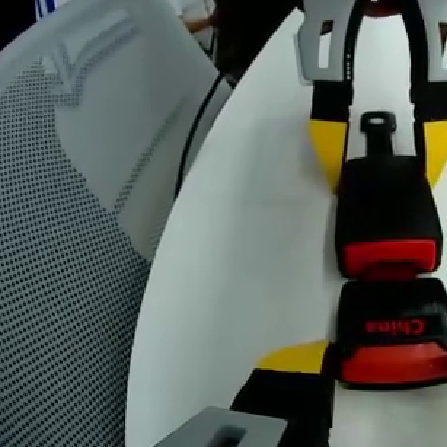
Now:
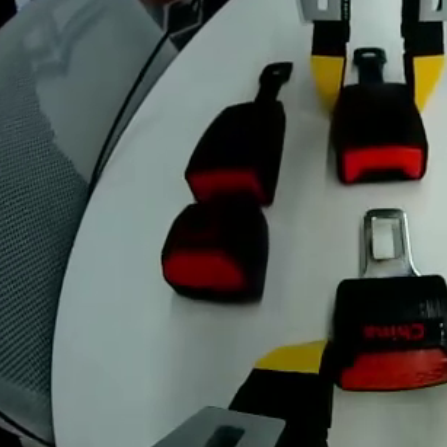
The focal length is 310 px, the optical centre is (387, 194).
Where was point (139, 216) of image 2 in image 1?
[242, 288]
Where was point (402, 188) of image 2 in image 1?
out of view
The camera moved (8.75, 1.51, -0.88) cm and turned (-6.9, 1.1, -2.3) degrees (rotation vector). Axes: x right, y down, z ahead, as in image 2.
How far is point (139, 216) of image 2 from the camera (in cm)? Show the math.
Match in image 1: (242, 288)
Lens distortion: too large to triangulate
Depth by eye ≈ 16.2 cm
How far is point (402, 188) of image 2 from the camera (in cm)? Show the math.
Match in image 1: out of view, so can't triangulate
Depth by eye ≈ 18.4 cm
